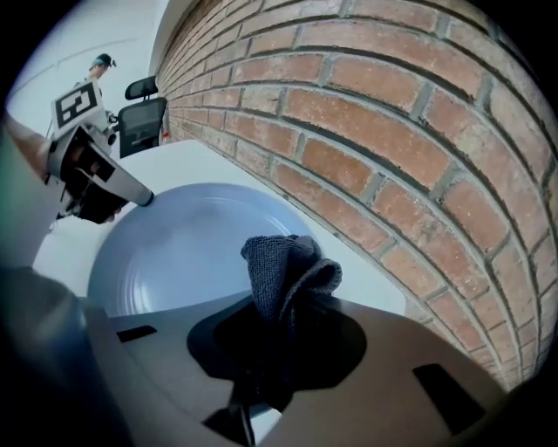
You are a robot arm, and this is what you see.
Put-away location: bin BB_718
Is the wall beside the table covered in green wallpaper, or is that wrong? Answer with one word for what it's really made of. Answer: Brick
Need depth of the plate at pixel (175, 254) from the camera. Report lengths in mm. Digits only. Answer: 128
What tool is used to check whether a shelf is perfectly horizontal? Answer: A spirit level
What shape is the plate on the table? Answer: Round
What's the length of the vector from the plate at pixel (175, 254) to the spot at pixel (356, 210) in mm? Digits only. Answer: 238
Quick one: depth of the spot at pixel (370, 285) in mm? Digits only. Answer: 158
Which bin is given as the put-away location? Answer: Bin BB_718
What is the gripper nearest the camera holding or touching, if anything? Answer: It is holding a dark, bunched-up cloth.
